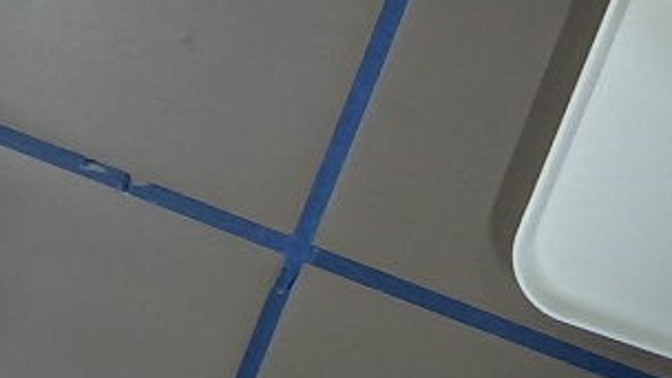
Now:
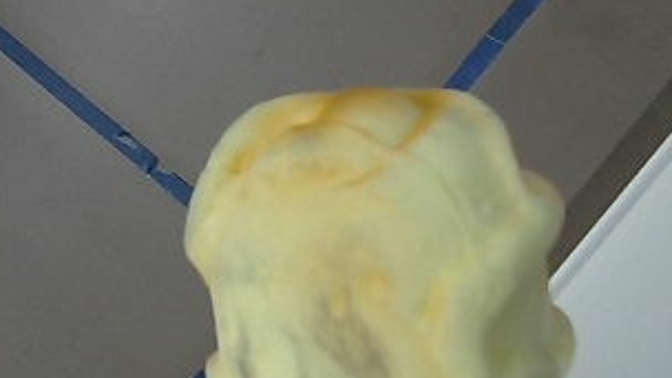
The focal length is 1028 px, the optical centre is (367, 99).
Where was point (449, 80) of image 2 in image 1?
[384, 10]
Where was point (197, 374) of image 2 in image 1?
[242, 362]
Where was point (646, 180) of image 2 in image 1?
[606, 40]
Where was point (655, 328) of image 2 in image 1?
[659, 178]
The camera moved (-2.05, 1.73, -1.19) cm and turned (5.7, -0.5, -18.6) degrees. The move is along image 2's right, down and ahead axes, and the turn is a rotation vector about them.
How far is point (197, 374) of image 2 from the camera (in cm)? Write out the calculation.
Same point in image 1: (242, 362)
Lens distortion: small
With the camera's turn undone = (242, 362) rotated by (-5.7, 0.5, 18.6) degrees = (151, 417)
Shift in x = 151 − 197 = -46 px
Pixels from centre = 151 − 367 = -216 px
Depth = (focal length × move right − pixels from centre × move ahead) ÷ shift = (1028 × (-2.05) − (-216) × (-1.19)) ÷ (-46) = (-2107.4 − 257.04) ÷ (-46) = -2364.44 ÷ (-46) = 51.4 cm
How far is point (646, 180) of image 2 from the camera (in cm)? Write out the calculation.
Same point in image 1: (606, 40)
Lens distortion: small
With the camera's turn undone = (606, 40) rotated by (-5.7, 0.5, 18.6) degrees = (606, 222)
Shift in y = 222 − 180 = 42 px
Pixels from centre = 222 − 99 = 123 px
Depth = (focal length × move down − pixels from centre × move ahead) ÷ shift = (1028 × 1.73 − 123 × (-1.19)) ÷ 42 = (1778.44 − (-146.37)) ÷ 42 = 1924.81 ÷ 42 = 45.8 cm
